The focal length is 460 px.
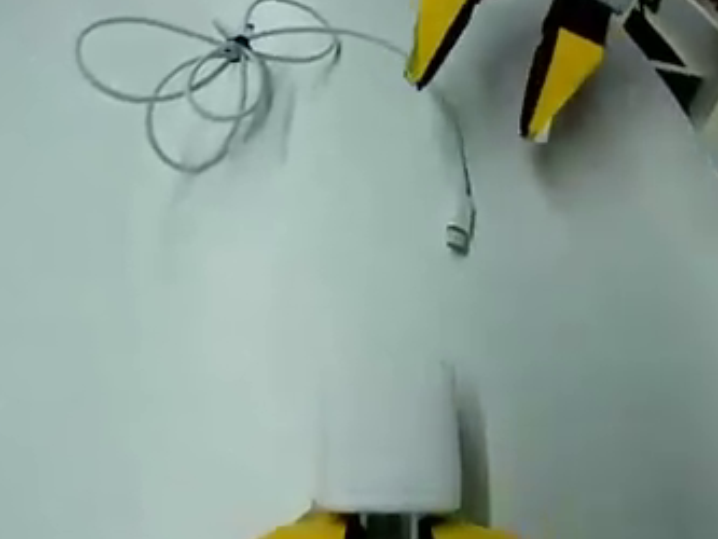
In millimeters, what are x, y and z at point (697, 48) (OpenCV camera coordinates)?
(385, -266, 372)

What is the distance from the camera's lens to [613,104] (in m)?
0.210

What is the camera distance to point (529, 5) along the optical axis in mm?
268

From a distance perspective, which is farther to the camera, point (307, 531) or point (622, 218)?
point (622, 218)

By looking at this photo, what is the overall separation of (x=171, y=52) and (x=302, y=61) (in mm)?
100

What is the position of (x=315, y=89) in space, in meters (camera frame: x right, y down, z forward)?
(-0.023, -0.093, 0.223)

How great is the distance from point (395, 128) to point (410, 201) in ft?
0.145

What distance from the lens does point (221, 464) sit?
134 mm

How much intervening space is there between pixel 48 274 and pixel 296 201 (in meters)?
0.124

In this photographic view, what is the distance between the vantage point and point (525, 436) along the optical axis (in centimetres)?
13.2

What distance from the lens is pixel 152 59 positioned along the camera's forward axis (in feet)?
0.854

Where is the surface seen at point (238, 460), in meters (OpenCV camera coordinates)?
(-0.040, 0.061, 0.135)

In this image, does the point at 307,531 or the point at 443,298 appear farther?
the point at 443,298

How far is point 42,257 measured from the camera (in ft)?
0.602

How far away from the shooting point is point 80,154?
218mm

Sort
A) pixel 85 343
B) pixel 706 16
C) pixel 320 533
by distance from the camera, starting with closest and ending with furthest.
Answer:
pixel 320 533 < pixel 85 343 < pixel 706 16

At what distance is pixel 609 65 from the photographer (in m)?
0.229

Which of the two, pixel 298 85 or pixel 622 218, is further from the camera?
pixel 298 85

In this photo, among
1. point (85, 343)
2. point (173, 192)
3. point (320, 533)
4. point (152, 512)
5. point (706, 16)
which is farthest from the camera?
point (706, 16)

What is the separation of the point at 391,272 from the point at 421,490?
8.9 cm

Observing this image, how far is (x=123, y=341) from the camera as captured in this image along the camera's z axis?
0.158 m

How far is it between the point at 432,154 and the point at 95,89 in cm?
22.7

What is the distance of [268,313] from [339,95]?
12.1cm
